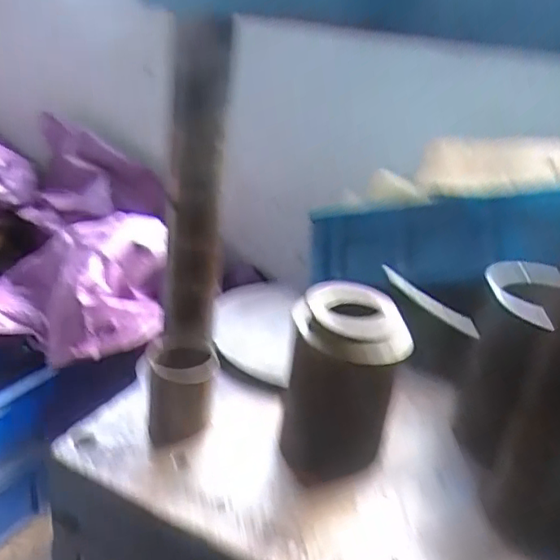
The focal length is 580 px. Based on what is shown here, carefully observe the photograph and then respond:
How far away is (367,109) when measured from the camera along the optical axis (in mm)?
1189

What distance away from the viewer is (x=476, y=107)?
1.34m

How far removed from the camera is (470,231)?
2.599 feet

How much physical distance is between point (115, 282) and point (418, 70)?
2.357 feet

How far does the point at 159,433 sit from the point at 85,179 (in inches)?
32.32

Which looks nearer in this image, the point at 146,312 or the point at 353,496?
the point at 353,496

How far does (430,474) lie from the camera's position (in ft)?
2.04

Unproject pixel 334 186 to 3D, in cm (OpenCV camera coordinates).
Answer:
(13.3, -22.9, 142.8)

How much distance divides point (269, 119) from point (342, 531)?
73.9 centimetres

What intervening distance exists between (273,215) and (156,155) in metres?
0.35

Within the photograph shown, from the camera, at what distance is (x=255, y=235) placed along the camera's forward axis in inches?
56.92

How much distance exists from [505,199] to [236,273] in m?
0.62

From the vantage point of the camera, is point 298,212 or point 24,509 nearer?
point 24,509

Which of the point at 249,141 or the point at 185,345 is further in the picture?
the point at 249,141

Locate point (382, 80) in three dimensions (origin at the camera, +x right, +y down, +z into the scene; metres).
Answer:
(0.198, -0.385, 1.118)

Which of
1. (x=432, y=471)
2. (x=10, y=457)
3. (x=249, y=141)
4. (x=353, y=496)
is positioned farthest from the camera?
(x=249, y=141)

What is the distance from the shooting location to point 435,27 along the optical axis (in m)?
1.05

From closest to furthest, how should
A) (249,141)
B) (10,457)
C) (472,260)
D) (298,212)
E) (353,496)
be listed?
1. (353,496)
2. (472,260)
3. (10,457)
4. (249,141)
5. (298,212)

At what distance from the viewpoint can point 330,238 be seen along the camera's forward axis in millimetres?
878

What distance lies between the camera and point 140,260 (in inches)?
36.71

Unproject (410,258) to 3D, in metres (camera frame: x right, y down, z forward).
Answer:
(0.186, -0.031, 0.827)

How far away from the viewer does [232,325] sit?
868mm

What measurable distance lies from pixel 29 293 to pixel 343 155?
729 mm
